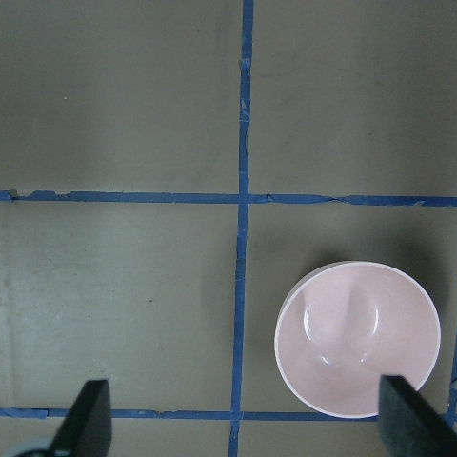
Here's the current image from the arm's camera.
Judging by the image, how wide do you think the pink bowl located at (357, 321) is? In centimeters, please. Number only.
15
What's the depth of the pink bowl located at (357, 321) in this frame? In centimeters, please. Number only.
46
